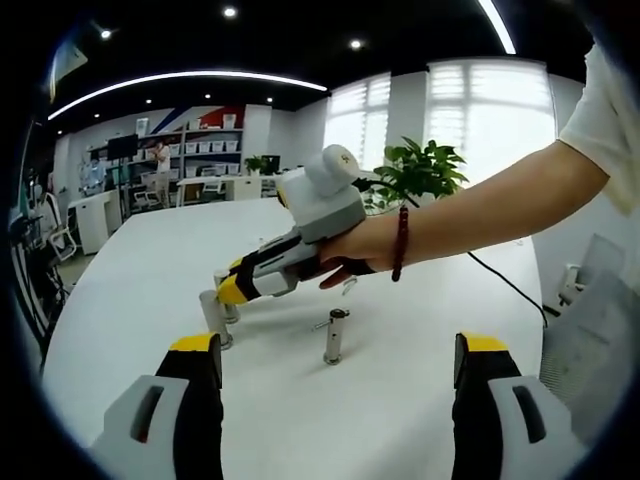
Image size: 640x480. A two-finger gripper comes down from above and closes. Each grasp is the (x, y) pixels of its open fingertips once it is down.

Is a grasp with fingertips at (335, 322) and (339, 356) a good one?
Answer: No

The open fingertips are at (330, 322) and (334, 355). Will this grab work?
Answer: No

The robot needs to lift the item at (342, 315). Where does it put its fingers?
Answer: [[312, 339], [360, 336]]

